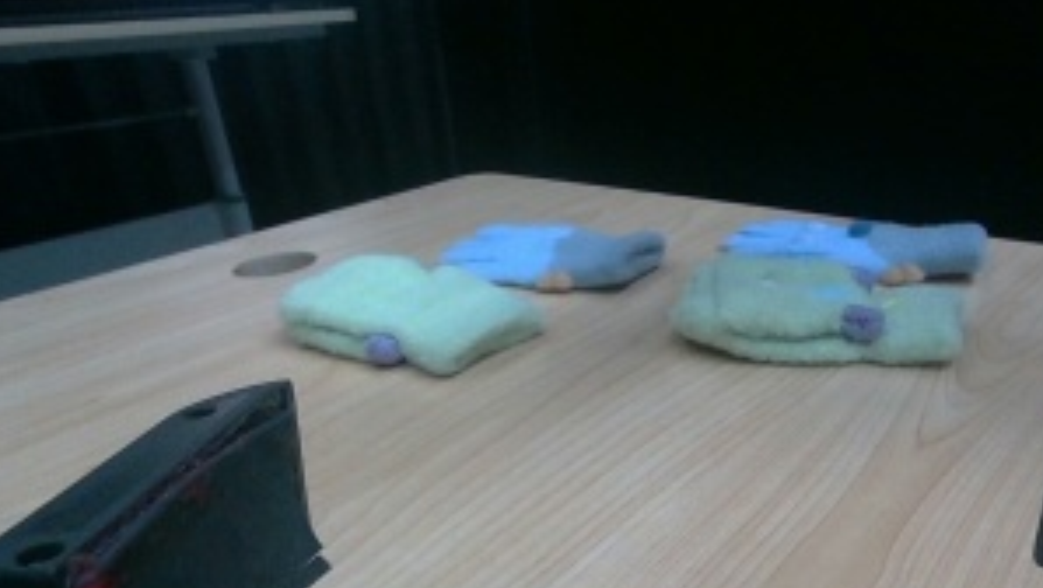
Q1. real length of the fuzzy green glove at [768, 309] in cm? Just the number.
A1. 11.5

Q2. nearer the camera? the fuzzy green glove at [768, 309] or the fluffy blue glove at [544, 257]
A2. fuzzy green glove

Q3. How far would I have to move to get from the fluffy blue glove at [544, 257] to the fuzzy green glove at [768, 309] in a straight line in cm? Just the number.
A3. 15.2

